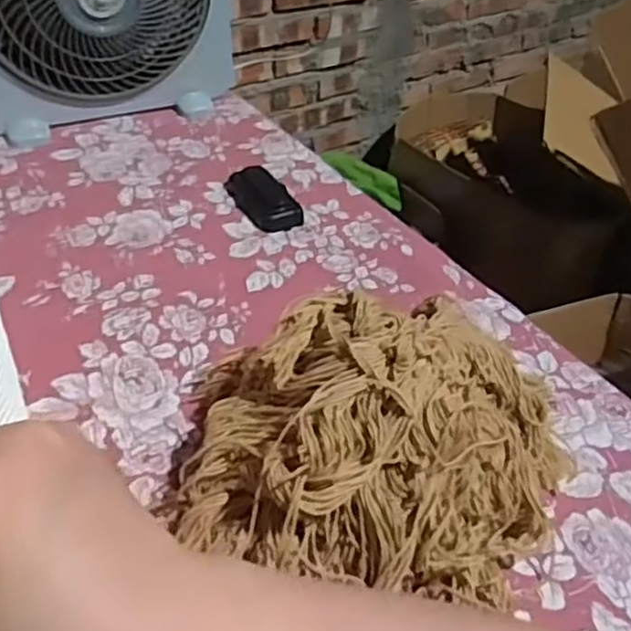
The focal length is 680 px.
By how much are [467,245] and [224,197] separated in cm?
65.6

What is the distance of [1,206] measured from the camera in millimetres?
744

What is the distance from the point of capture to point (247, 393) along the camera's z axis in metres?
0.503

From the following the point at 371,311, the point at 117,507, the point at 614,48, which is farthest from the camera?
the point at 614,48

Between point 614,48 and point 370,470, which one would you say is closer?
point 370,470

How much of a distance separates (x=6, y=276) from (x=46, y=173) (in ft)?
0.603

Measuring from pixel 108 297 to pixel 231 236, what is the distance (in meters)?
0.138

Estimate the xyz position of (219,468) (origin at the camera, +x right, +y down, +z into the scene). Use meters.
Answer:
(-0.058, 0.094, 0.467)

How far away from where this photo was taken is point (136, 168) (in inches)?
31.89

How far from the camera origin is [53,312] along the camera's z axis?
0.631 m

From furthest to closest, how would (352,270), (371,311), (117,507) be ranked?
(352,270)
(371,311)
(117,507)

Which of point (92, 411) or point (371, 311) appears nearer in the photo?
point (371, 311)

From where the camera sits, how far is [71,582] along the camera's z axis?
8.78 inches

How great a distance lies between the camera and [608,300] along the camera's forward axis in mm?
1039

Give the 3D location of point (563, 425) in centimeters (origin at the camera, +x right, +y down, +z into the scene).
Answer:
(20.2, 8.7, 55.4)

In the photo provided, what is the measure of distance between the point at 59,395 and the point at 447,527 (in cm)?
31.1

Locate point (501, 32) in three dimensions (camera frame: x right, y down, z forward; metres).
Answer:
(0.470, -0.714, 1.605)

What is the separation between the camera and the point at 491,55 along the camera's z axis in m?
1.646

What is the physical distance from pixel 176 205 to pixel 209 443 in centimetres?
35.6

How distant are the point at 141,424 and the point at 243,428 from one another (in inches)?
4.33

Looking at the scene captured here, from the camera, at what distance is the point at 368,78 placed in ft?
4.670

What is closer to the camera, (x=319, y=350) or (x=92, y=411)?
(x=319, y=350)

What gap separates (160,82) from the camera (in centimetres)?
88.5
